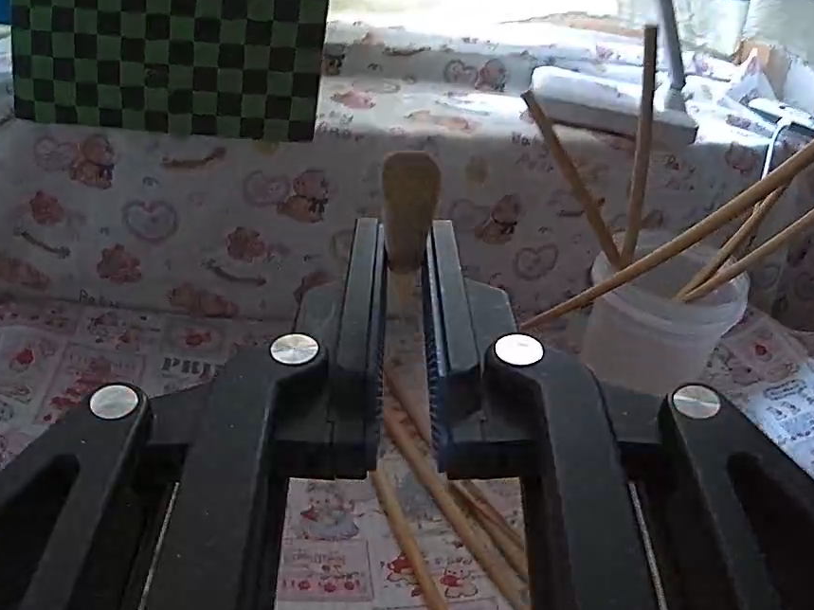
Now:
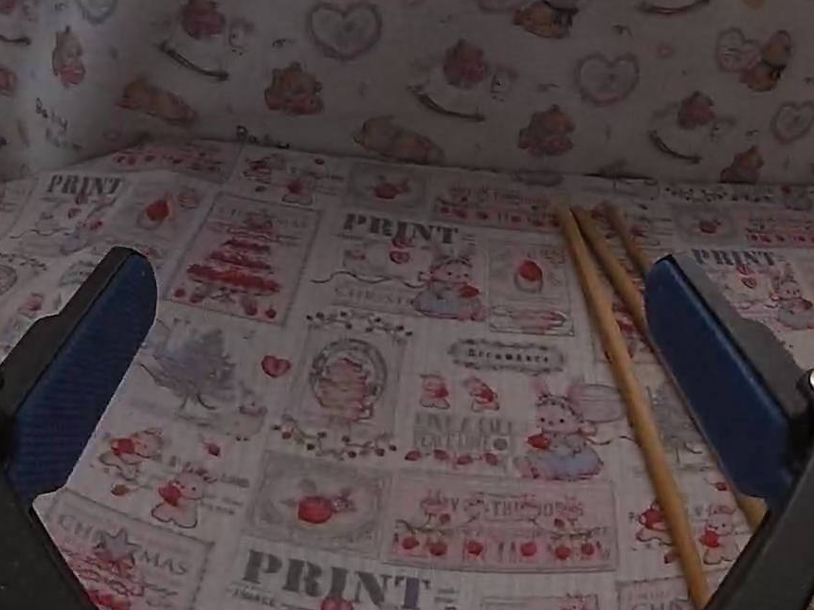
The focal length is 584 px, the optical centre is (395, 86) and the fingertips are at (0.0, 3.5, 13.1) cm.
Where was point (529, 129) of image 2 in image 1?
[301, 288]
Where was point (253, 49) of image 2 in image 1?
[86, 234]
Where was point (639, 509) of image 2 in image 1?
[388, 560]
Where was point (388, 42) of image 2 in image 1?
[185, 229]
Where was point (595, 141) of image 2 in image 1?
[356, 294]
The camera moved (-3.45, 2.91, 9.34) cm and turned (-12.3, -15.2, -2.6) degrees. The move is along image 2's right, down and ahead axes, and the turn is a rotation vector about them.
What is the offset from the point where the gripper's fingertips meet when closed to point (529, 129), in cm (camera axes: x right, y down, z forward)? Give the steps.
Same point in image 1: (301, 288)
Lens distortion: too large to triangulate
Depth ~ 29.9 cm
Right of the camera ~ 7.0 cm
Down from the camera ~ 2.3 cm
From the fingertips = (right, down, depth) - fingertips = (7.0, 2.3, 29.9) - (0.0, 3.5, 13.1) = (7.0, -1.2, 16.8) cm
Between the fingers? no
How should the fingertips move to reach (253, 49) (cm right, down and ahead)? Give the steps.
Same point in image 1: (86, 234)
Lens distortion: too large to triangulate
Depth ~ 28.2 cm
Right of the camera = (x - centre x) * depth / focal length = (253 - 395) * 28.2 / 584 = -6.9 cm
Down from the camera = (y - centre y) * depth / focal length = (49 - 86) * 28.2 / 584 = -1.8 cm
From the fingertips = (right, down, depth) - fingertips = (-6.9, -1.8, 28.2) - (0.0, 3.5, 13.1) = (-6.9, -5.3, 15.1) cm
Between the fingers? no
